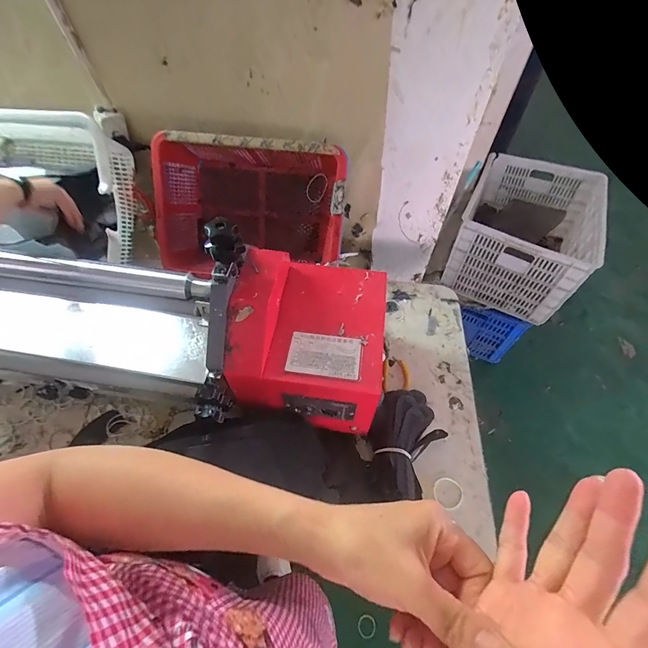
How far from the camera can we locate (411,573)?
0.19 metres

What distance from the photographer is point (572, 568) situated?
0.18 meters

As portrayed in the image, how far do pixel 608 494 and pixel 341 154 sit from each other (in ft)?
2.14

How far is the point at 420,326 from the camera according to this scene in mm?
727

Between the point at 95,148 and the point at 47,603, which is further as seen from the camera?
the point at 95,148

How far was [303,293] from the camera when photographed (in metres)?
0.51

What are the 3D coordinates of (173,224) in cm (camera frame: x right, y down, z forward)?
(-36.2, -23.8, 81.7)

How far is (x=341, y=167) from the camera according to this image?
0.69 metres

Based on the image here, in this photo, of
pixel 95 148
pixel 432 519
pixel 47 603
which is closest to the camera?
pixel 47 603

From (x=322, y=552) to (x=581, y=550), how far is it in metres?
0.14

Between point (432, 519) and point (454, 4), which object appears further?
point (454, 4)

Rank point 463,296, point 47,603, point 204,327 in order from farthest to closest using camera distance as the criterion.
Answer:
1. point 463,296
2. point 204,327
3. point 47,603

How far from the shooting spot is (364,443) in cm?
57.3

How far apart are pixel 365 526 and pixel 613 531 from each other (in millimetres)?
127

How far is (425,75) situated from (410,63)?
0.03m

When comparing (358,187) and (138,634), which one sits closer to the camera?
(138,634)

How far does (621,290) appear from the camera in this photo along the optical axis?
179.6 centimetres

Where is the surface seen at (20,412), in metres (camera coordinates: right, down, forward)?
(-0.527, 0.153, 0.590)

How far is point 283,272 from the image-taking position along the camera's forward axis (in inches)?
19.61

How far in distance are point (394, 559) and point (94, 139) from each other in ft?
2.87

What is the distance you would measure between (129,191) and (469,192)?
1.16m

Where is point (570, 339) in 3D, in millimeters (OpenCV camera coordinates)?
(1184, 75, 1634)

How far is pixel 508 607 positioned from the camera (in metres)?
0.18
